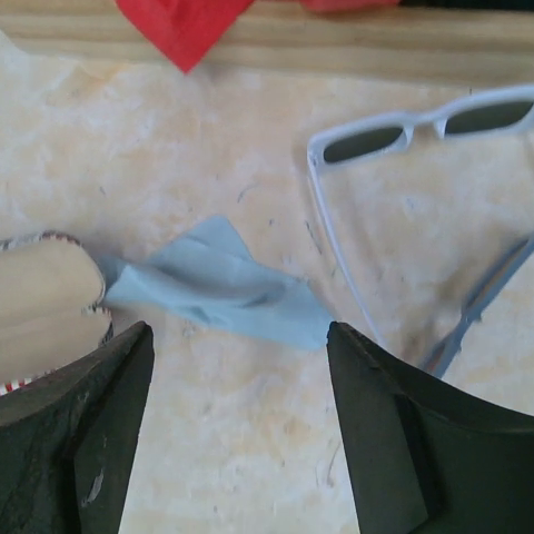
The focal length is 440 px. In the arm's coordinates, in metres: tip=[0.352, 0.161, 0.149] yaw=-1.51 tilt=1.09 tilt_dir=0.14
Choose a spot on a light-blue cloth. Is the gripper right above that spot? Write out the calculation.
Light-blue cloth: pixel (205, 277)
Where the gripper would land: (273, 345)
Error right in the picture ~ -0.044 m
Error up in the picture ~ 0.044 m
Picture right, in the arm's axes = (cos(yaw), sin(yaw)) = (cos(-1.51), sin(-1.51)) = (0.061, -0.998)
Picture up, in the arm's axes = (-sin(yaw), cos(yaw)) = (0.998, 0.061)
Move = error right * picture right + error up * picture up = -0.044 * (0.061, -0.998) + 0.044 * (0.998, 0.061) = (0.041, 0.047) m
Goal = tip + move = (0.352, 0.161) + (0.041, 0.047) = (0.393, 0.208) m
Distance to move = sqrt(0.041**2 + 0.047**2) = 0.062 m
Lined up (within 0.02 m)? 0.062 >= 0.02, so no
